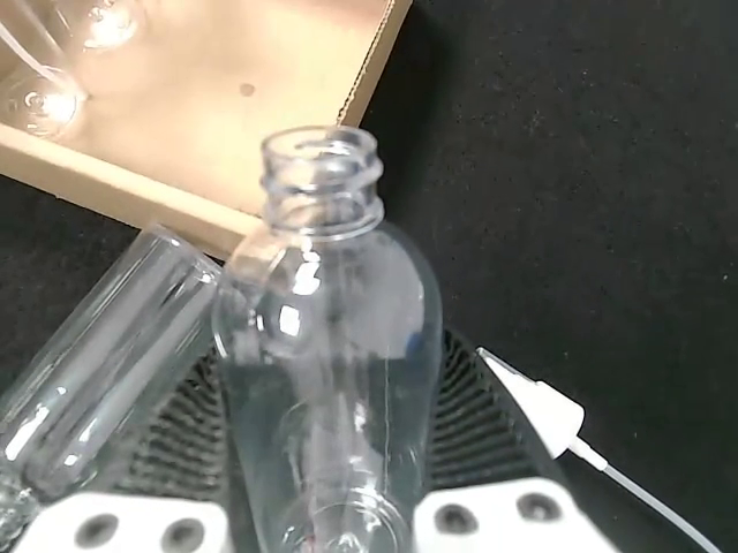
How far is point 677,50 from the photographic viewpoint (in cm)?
23.8

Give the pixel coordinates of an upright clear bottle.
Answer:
(328, 298)

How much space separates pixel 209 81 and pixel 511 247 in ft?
0.480

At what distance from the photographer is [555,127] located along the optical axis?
226 mm

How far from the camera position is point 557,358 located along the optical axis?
0.200 meters

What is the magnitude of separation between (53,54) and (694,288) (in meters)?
0.287

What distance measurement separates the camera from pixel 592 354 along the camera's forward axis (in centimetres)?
20.1

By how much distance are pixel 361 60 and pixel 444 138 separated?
5.1cm

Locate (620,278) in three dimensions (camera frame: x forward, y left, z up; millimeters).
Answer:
(209, -103, -2)

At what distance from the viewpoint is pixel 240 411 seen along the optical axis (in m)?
0.110

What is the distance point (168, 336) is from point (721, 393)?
205 mm

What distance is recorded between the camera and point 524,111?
227 millimetres

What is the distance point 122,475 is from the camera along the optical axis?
0.084 metres

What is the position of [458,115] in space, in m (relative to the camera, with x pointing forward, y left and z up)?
(0.226, -0.042, 0.067)

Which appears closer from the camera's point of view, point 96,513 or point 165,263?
point 96,513

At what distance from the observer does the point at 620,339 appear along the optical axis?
20.3 cm

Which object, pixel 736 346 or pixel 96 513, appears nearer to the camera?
pixel 96 513
